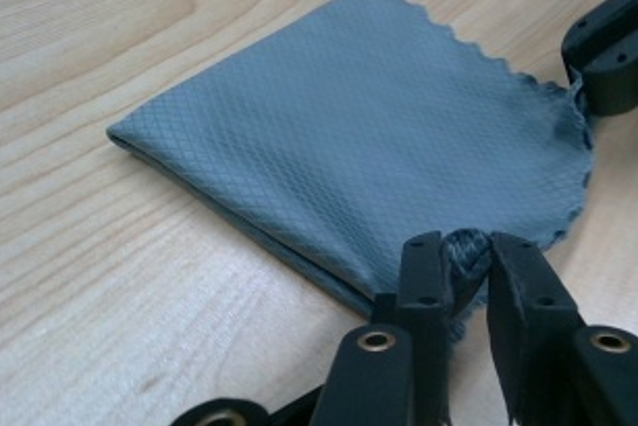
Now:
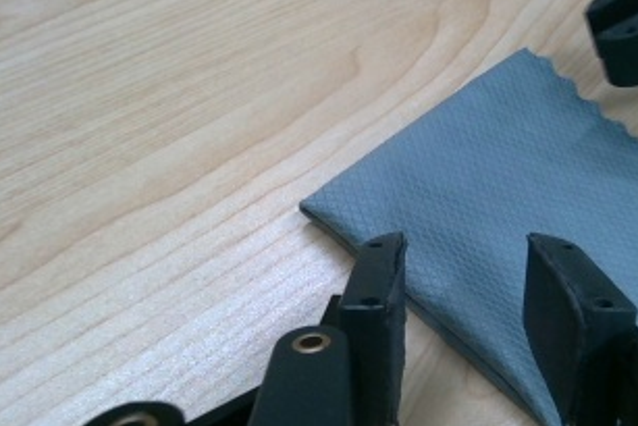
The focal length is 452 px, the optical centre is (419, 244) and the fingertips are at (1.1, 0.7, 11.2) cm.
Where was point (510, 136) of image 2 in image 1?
[354, 59]
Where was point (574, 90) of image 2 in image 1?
[426, 15]
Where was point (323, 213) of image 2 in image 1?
[130, 134]
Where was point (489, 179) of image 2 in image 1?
[329, 101]
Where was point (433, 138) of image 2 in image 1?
[265, 60]
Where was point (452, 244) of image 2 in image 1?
[283, 162]
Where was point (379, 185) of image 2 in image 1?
[196, 104]
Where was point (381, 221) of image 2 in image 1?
[195, 137]
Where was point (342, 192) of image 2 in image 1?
[152, 110]
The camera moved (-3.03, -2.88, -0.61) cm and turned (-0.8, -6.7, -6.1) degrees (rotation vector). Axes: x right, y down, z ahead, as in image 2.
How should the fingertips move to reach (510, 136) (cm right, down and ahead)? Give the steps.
In image 1: (354, 59)
Lens distortion: small
Corrected for the turn = (354, 59) rotated by (0.8, 6.7, 6.1) degrees = (427, 50)
Shift in y = 50 − 136 = -86 px
Pixels from centre = 50 − 244 = -194 px
Depth = (focal length × move down − pixels from centre × move ahead) ÷ shift = (452 × (-2.88) − (-194) × (-0.61)) ÷ (-86) = (-1301.76 − 118.34) ÷ (-86) = -1420.1 ÷ (-86) = 16.5 cm
Right of the camera = (x − centre x) × depth ÷ focal length = (510 − 419) × 16.5 ÷ 452 = 3.3 cm
Down from the camera = (y − centre y) × depth ÷ focal length = (136 − 244) × 16.5 ÷ 452 = -3.9 cm
From the fingertips = (right, down, depth) − fingertips = (3.3, -3.9, 16.5) − (1.1, 0.7, 11.2) = (2.2, -4.6, 5.3) cm
Between the fingers? no
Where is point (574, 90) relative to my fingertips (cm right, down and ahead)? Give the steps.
In image 1: (426, 15)
Lens distortion: small
Corrected for the turn = (426, 15) rotated by (0.8, 6.7, 6.1) degrees = (505, 9)
Shift in y = 9 − 90 = -81 px
Pixels from centre = 9 − 244 = -235 px
Depth = (focal length × move down − pixels from centre × move ahead) ÷ shift = (452 × (-2.88) − (-235) × (-0.61)) ÷ (-81) = (-1301.76 − 143.35) ÷ (-81) = -1445.11 ÷ (-81) = 17.8 cm
Right of the camera = (x − centre x) × depth ÷ focal length = (574 − 419) × 17.8 ÷ 452 = 6.1 cm
Down from the camera = (y − centre y) × depth ÷ focal length = (90 − 244) × 17.8 ÷ 452 = -6.1 cm
From the fingertips = (right, down, depth) − fingertips = (6.1, -6.1, 17.8) − (1.1, 0.7, 11.2) = (5.0, -6.8, 6.6) cm
Between the fingers? no
